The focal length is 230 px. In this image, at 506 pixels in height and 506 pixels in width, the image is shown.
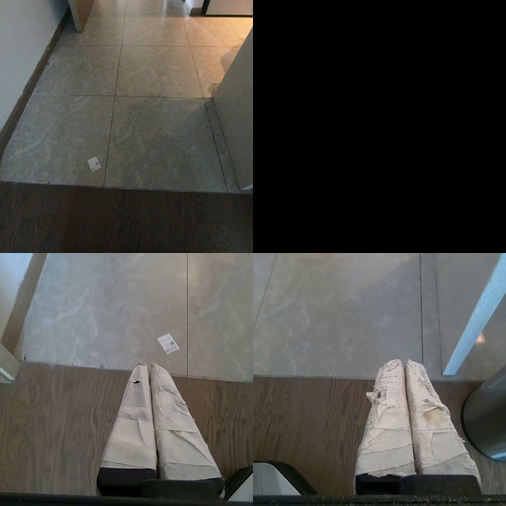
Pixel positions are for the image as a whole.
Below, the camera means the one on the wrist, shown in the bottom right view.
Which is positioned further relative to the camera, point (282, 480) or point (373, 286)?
point (373, 286)

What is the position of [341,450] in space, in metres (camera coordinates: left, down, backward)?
(0.113, 0.210, -0.678)

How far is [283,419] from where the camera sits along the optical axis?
722mm

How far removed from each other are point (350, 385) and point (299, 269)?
1.925ft

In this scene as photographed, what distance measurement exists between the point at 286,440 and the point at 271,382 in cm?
20.5

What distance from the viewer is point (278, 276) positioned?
3.135 feet

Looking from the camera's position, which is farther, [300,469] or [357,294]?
[357,294]

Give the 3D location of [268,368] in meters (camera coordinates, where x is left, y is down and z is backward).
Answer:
(0.383, -0.039, -0.791)

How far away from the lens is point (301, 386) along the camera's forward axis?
0.759 meters

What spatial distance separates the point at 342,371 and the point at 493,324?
22.70 inches

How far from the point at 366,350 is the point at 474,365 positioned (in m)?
0.375

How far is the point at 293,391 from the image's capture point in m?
0.754

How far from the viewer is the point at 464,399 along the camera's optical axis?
0.716m

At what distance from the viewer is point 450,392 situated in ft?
2.378

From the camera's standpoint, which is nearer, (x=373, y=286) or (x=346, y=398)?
(x=346, y=398)

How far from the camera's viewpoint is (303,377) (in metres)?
0.771

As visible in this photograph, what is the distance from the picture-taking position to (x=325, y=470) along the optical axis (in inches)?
26.03

